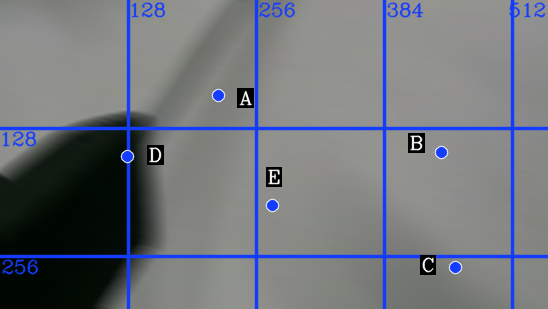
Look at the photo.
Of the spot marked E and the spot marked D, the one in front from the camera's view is the spot marked D.
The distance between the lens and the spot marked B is 0.174 m.
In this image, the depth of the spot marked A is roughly 0.229 m.
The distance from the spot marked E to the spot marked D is 0.102 m.
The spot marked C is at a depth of 0.154 m.
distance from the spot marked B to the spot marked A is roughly 0.093 m
